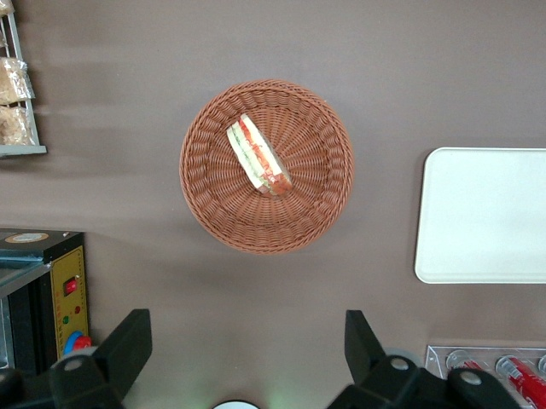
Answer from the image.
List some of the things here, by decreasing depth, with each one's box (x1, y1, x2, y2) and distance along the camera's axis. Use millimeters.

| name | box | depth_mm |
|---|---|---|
| white tray | [415, 147, 546, 283] | 634 |
| red soda can | [496, 355, 546, 409] | 615 |
| brown wicker basket | [180, 79, 354, 254] | 589 |
| bagged bread | [0, 107, 34, 146] | 553 |
| wrapped sandwich | [227, 114, 293, 197] | 506 |

